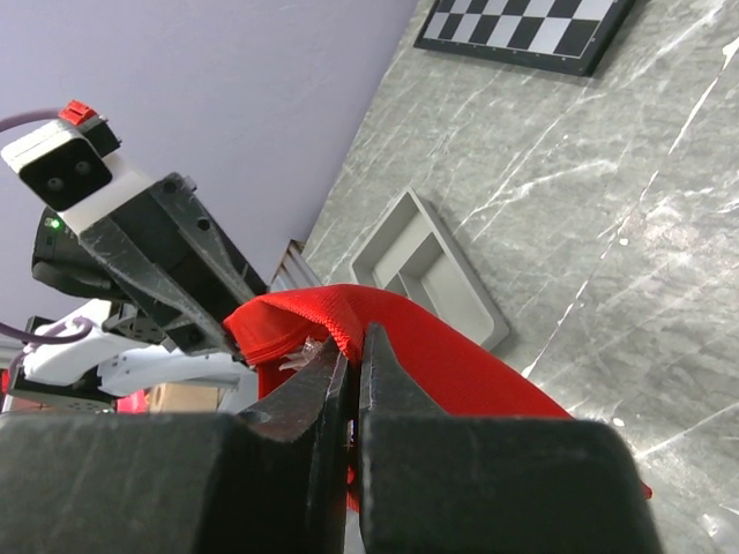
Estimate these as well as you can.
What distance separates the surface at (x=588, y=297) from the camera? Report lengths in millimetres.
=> Approx. 381 mm.
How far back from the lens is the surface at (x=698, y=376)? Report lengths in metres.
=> Approx. 0.306 m.
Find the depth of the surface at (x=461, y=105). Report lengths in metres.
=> Approx. 0.571 m.
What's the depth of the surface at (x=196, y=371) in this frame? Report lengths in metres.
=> Approx. 0.574 m.
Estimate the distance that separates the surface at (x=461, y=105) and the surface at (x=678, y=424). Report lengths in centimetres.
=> Approx. 42.4 cm.
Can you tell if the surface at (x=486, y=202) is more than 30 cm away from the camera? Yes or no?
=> Yes.
